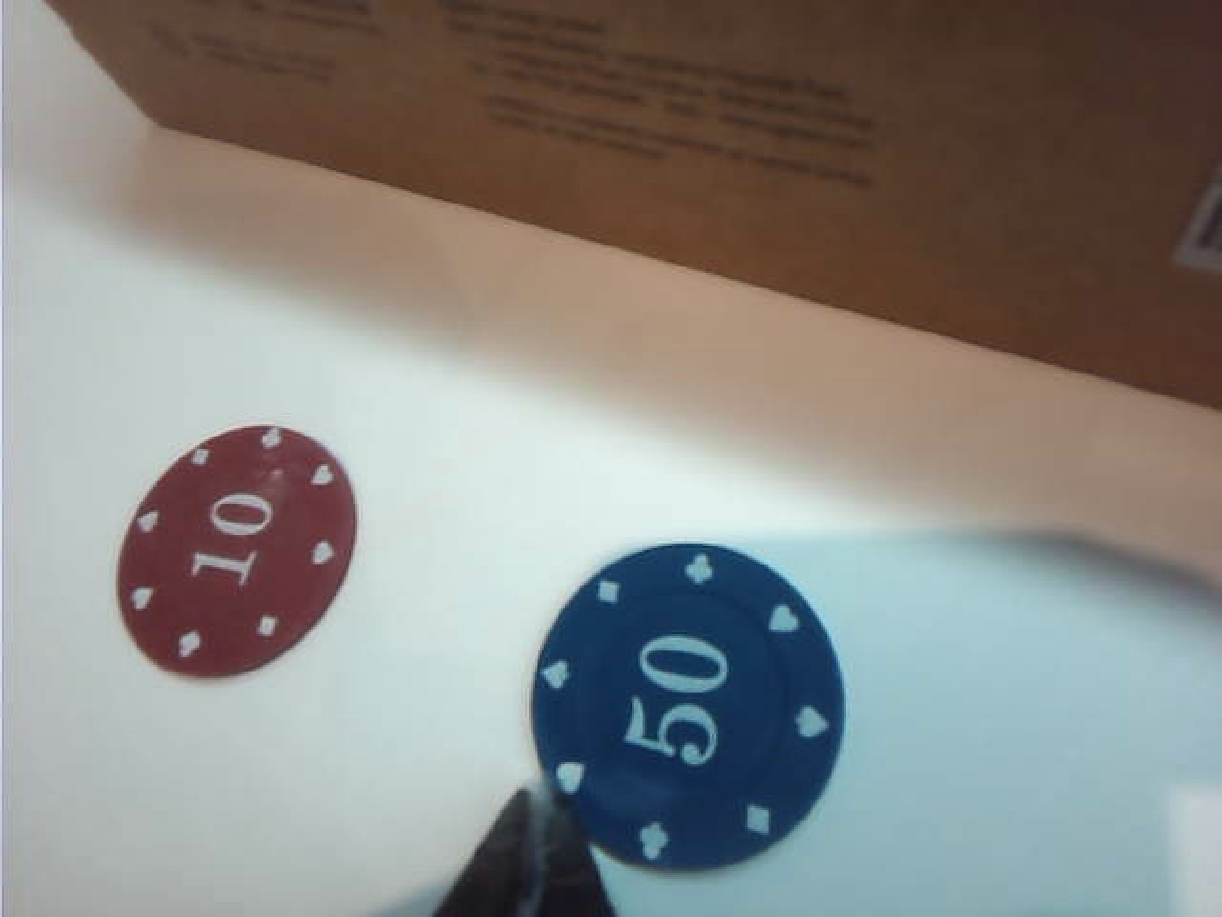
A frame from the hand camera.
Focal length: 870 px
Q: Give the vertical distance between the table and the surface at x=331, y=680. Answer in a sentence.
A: It's 0.0 cm up.
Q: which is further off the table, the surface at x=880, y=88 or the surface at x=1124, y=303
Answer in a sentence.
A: The surface at x=880, y=88 is higher.
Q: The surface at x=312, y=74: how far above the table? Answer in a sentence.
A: Its height is 2.4 cm.
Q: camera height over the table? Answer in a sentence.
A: It's 11.1 cm up.
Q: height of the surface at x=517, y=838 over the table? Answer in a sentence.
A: Its height is 1.5 cm.
